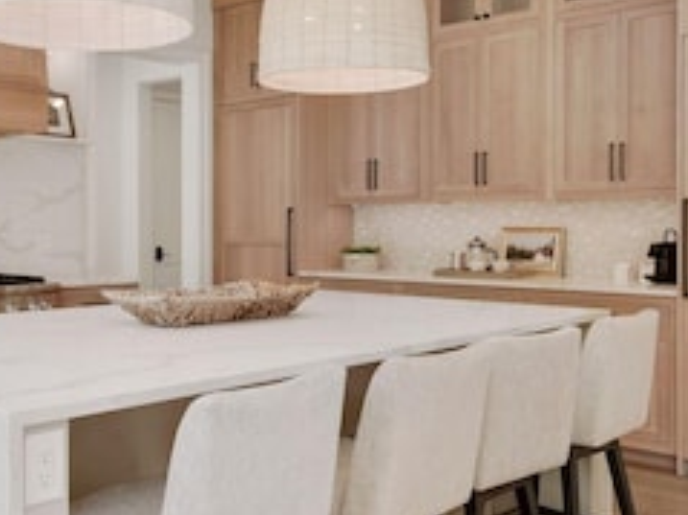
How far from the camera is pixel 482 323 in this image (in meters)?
2.76

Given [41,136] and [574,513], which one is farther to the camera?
[41,136]

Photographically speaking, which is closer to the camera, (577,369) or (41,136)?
(577,369)

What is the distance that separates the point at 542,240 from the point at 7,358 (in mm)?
4020

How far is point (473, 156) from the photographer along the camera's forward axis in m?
5.25

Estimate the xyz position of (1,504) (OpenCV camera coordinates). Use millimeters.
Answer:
(-558, 402, 1345)

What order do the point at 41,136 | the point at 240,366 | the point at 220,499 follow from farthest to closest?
the point at 41,136
the point at 240,366
the point at 220,499

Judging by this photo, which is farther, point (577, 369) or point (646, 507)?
point (646, 507)

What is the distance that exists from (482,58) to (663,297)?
1.69 m

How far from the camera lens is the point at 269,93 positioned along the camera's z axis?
5897mm

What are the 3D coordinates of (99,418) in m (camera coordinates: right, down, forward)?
(-0.61, 0.40, 2.10)

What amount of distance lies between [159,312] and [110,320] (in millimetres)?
304

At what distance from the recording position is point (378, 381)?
6.17ft

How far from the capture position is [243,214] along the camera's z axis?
614 cm

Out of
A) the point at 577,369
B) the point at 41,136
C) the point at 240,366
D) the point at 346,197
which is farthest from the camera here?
the point at 346,197

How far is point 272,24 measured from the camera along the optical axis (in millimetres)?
2795

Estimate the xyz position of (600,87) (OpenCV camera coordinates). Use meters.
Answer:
(1.29, -0.90, 4.79)

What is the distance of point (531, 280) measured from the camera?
16.7 ft

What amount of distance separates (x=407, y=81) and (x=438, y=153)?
229 centimetres

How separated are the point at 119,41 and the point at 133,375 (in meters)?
1.18

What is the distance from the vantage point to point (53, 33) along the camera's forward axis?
236 cm

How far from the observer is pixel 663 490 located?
13.6 feet

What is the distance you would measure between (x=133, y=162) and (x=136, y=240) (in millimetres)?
630
